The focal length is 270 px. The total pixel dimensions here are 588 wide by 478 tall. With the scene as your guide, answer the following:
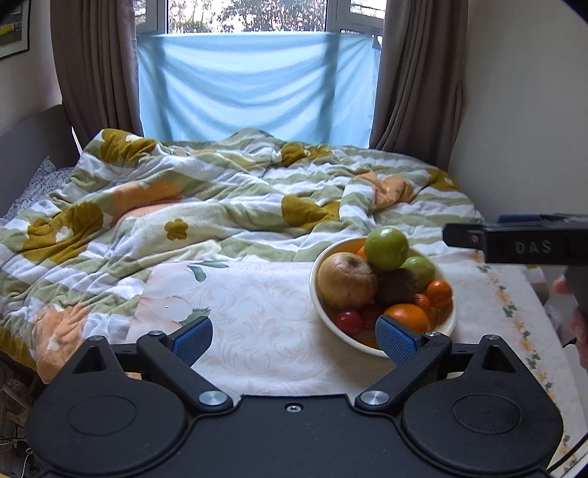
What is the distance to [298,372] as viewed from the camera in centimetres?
27.2

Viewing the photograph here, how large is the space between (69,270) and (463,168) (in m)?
1.633

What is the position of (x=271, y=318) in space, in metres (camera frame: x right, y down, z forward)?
(-0.027, 0.073, 0.323)

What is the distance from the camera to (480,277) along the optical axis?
38.7 centimetres

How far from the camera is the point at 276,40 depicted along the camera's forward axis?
104.9 centimetres

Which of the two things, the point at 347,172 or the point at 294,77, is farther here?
the point at 294,77

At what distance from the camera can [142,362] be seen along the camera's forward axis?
0.082m

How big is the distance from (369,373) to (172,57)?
1559 millimetres

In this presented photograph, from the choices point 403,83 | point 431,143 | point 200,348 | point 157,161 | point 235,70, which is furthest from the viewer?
point 431,143

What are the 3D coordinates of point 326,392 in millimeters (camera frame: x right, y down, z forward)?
(33, 139, 256)

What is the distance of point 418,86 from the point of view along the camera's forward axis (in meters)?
1.059

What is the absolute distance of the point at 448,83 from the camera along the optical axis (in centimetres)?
100.7

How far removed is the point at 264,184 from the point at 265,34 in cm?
90.0

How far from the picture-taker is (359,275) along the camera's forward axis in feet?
0.953

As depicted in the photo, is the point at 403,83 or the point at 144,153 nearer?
the point at 144,153

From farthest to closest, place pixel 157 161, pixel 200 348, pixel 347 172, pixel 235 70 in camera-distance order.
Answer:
pixel 235 70, pixel 347 172, pixel 157 161, pixel 200 348

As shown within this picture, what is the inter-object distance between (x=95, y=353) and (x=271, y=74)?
1465 millimetres

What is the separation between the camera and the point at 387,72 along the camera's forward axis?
1055 millimetres

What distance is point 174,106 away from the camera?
1.225 metres

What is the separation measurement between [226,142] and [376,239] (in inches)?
41.07

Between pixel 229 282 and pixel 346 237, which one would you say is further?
pixel 346 237

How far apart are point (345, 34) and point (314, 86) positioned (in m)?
0.345

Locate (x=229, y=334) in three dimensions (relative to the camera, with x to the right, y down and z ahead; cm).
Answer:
(-7.5, 8.9, 30.2)
